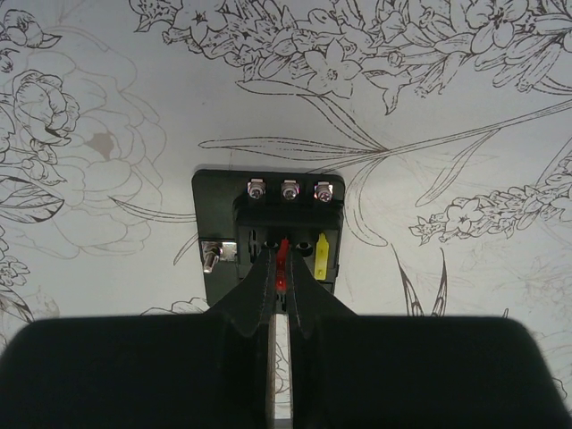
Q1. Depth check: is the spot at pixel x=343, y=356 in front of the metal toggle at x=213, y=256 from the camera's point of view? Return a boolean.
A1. True

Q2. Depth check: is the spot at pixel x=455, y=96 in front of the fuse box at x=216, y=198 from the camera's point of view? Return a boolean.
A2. True

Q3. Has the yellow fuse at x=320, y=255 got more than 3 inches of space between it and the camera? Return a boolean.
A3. True

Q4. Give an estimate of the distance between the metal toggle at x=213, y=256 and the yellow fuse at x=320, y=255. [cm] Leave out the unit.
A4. 5.6

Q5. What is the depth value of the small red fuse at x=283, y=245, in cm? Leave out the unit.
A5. 15.2

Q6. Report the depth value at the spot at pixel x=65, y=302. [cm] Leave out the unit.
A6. 21.2

